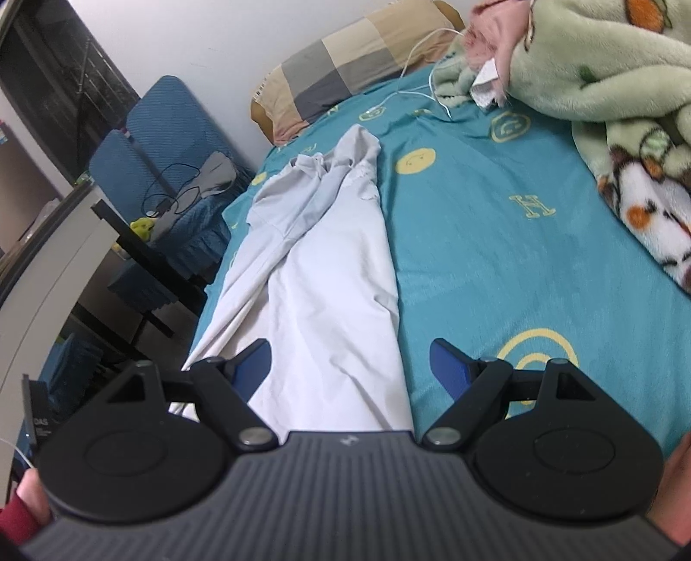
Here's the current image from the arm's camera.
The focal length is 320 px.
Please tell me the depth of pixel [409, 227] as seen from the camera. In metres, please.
0.375

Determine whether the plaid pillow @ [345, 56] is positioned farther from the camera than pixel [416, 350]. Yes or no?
Yes.

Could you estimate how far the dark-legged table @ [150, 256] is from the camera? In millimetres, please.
830

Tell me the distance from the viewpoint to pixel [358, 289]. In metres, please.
0.322

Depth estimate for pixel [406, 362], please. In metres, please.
0.252

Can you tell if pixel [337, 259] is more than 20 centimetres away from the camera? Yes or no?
Yes.

